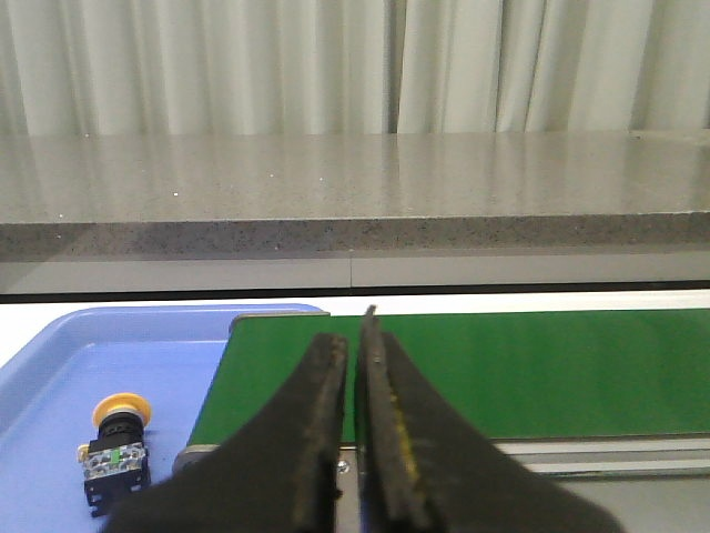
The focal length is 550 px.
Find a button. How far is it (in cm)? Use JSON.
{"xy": [114, 445], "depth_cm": 35.5}
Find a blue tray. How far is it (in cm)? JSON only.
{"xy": [67, 368], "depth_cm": 49.2}
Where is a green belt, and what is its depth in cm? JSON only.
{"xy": [533, 368], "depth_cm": 36.7}
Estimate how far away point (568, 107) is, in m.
1.00
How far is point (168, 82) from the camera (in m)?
1.00
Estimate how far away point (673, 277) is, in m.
0.62
